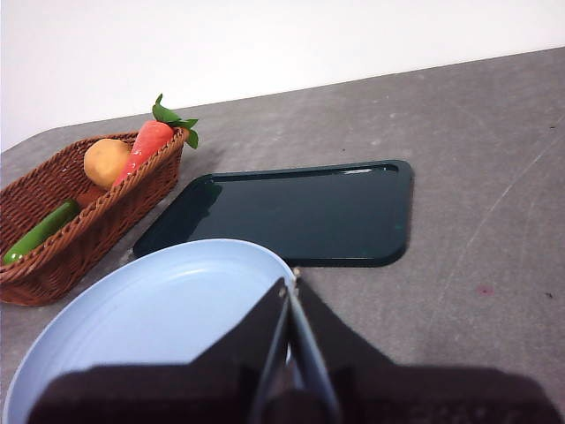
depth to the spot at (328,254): 33 cm.
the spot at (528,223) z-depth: 31 cm.
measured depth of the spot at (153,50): 78 cm.
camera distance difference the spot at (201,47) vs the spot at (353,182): 33 cm.
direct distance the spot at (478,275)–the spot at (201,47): 66 cm.
